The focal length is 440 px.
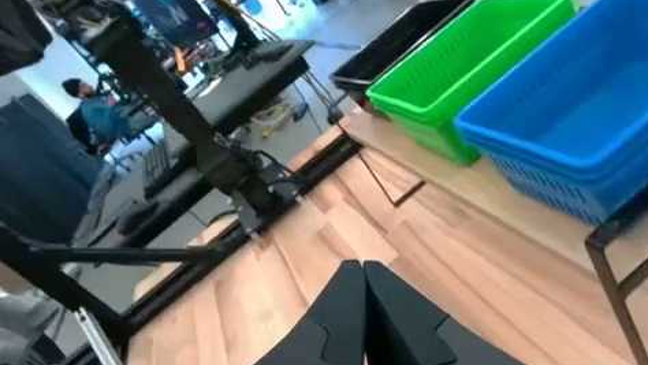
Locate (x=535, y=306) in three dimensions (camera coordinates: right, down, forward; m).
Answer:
(0.198, 0.116, 0.409)

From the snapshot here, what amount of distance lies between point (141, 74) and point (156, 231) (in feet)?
1.73

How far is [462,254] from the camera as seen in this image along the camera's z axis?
50.7cm

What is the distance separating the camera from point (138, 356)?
75.9cm

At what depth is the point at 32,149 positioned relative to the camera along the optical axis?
13.051 feet

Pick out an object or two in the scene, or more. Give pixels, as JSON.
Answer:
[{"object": "person", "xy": [96, 115]}]

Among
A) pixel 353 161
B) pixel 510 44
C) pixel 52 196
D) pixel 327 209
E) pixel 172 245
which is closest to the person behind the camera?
pixel 510 44

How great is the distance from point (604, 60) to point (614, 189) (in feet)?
0.49

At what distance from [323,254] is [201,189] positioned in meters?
0.59

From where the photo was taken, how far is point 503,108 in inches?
11.99

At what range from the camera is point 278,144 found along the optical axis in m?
3.18

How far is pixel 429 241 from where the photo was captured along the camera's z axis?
556 millimetres

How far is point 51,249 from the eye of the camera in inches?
29.02

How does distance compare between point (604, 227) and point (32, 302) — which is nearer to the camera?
point (604, 227)

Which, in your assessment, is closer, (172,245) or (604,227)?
(604,227)

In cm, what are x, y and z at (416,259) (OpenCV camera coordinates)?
(11.4, 9.5, 54.6)

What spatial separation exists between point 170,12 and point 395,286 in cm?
123.2

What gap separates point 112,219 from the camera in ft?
4.00
